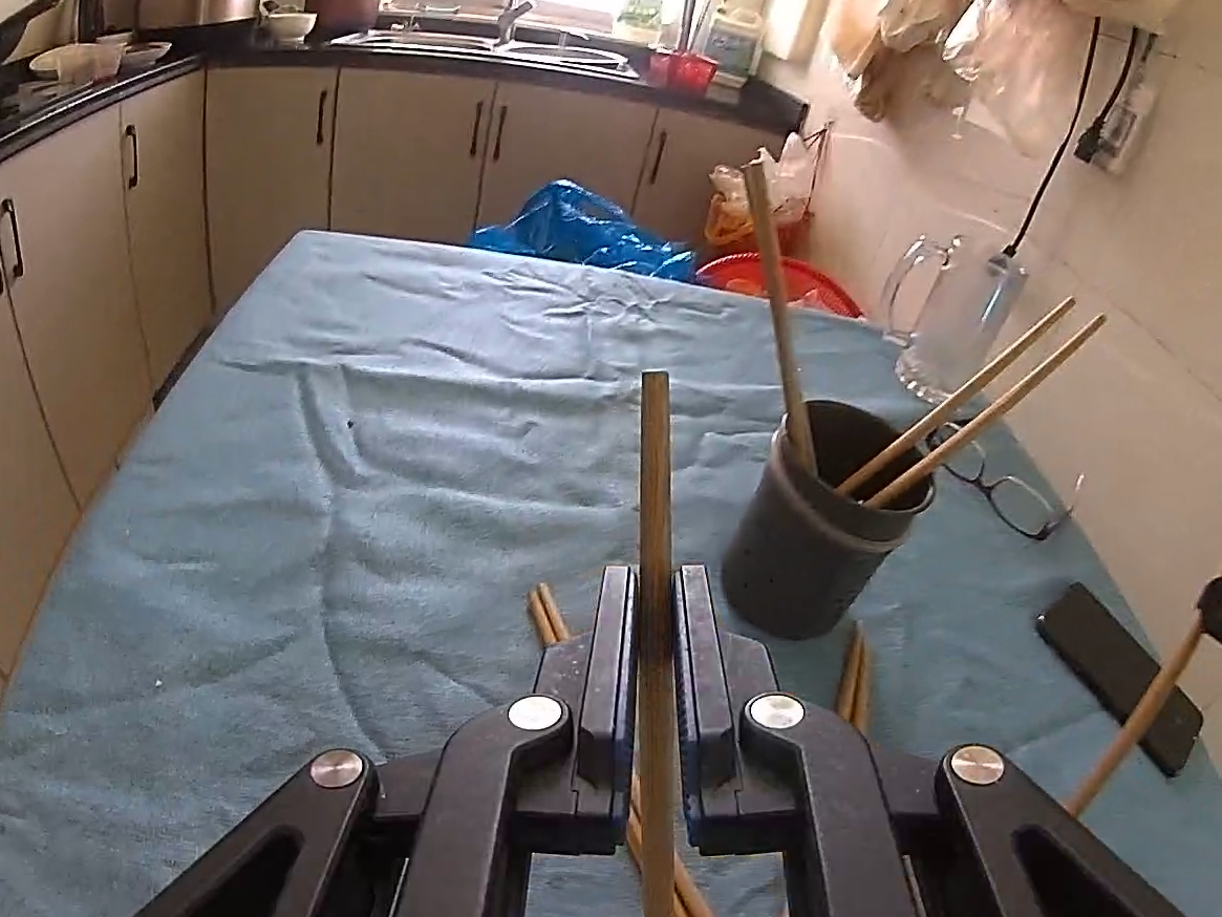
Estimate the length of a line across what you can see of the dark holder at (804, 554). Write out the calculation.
True span ~ 12.5 cm
Edge pixels: (747, 620), (884, 422)
Span in pixels = sqrt((884 - 747)**2 + (620 - 422)**2) = 241 px
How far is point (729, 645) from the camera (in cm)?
9.8
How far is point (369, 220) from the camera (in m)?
1.38
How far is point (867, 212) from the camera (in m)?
1.10
